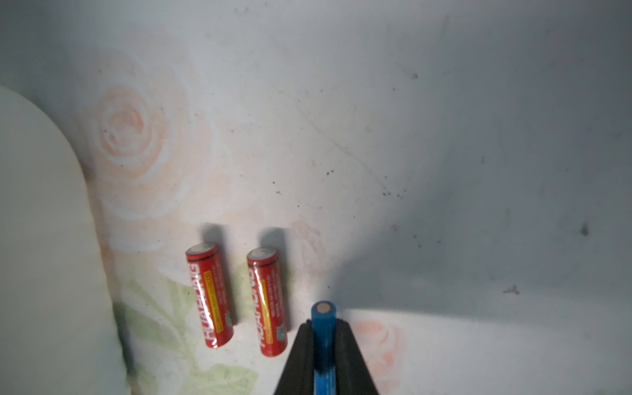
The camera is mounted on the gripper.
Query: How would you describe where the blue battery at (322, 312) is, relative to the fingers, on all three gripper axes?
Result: right 2 mm, up 12 mm, back 2 mm
